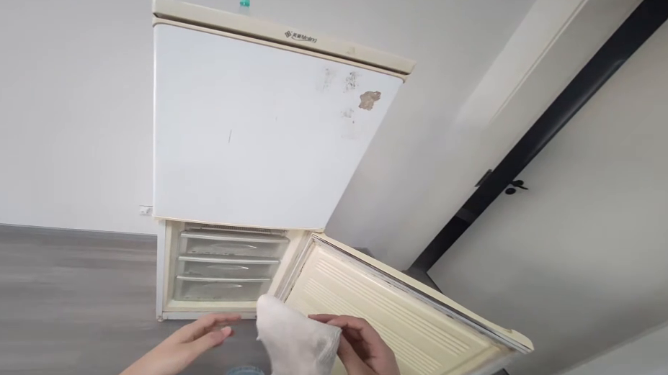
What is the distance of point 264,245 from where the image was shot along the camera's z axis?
2.676 ft

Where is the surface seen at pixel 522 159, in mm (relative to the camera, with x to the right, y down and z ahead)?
(1005, -213, 1628)

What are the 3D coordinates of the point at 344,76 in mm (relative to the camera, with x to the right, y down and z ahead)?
(16, -299, 478)

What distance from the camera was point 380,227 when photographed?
1.64m

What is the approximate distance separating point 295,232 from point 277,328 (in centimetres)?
53.9

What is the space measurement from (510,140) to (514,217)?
1.879ft

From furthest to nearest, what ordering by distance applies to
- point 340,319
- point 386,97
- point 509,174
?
point 509,174 → point 386,97 → point 340,319

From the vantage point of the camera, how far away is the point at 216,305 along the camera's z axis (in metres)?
0.90

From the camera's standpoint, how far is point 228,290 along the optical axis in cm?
89.6

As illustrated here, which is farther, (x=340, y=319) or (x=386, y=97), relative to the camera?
(x=386, y=97)

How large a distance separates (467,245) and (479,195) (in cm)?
47.1

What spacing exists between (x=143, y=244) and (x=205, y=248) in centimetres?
71.1

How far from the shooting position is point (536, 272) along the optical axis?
1474mm

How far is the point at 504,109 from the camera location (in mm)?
1365

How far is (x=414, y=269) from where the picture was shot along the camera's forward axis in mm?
2055

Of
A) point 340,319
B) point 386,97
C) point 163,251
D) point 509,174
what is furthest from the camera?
point 509,174

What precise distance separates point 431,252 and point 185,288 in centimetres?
170.0

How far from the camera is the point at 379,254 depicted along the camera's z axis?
5.884ft

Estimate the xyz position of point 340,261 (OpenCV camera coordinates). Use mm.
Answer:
(13, 283, 682)

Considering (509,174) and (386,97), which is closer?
(386,97)

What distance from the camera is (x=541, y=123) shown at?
1.48 meters

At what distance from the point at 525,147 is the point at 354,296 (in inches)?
57.56
